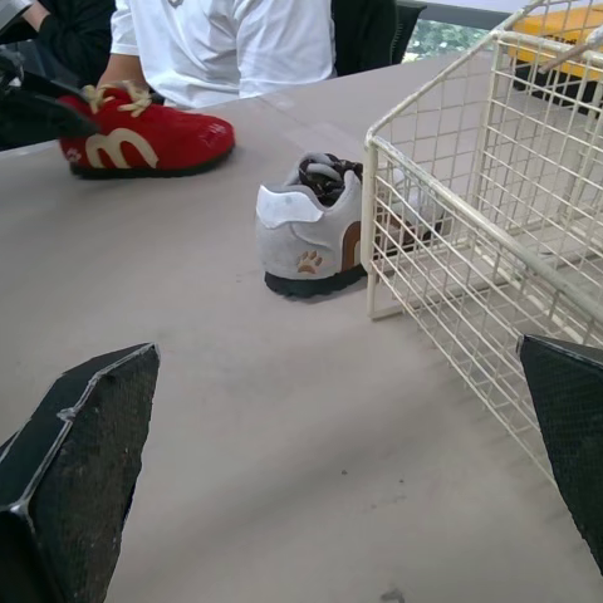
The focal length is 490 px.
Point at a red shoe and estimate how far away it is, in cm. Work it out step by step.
Location: (147, 138)
Endpoints: (146, 91), (148, 176)
Apparent size = √((148 − 146)² + (176 − 91)²) = 85 px
Physical size ≈ 7.4 cm
Depth = focal length × physical size / apparent size = 490 × 7.4 / 85 = 42.7 cm
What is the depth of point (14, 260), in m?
0.356
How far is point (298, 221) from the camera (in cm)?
27.8
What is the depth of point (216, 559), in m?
0.174
